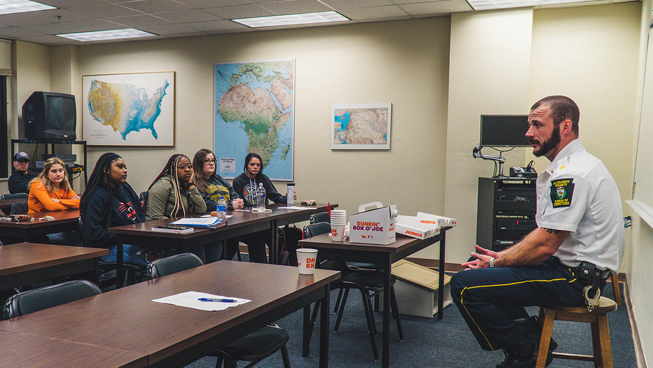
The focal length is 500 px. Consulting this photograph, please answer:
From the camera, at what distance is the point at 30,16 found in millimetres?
5953

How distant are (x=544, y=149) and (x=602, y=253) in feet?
1.88

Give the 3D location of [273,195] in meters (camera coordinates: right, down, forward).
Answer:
(-0.60, 0.13, 5.67)

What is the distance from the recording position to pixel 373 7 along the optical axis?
211 inches

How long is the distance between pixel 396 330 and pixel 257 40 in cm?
439

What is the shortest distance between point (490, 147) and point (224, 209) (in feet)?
9.60

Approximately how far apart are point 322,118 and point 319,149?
389 mm

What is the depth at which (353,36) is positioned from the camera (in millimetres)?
6109

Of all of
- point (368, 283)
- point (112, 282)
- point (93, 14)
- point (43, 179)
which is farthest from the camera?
point (93, 14)

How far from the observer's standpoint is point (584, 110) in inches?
208

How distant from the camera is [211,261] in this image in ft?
13.8

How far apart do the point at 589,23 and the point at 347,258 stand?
4097 mm

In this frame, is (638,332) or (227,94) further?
(227,94)

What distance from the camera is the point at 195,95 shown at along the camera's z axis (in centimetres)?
689

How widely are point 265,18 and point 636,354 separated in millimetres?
4969

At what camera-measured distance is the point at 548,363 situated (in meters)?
2.32

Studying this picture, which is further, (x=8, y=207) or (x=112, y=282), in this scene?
(x=8, y=207)

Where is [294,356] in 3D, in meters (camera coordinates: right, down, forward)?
(-0.20, 1.09, 3.14)

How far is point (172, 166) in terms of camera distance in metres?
4.25

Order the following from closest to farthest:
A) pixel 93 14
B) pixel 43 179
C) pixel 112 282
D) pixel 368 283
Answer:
pixel 368 283, pixel 112 282, pixel 43 179, pixel 93 14

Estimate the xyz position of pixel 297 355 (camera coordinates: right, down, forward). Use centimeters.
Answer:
(-19, 109, 317)

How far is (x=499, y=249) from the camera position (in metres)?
4.92
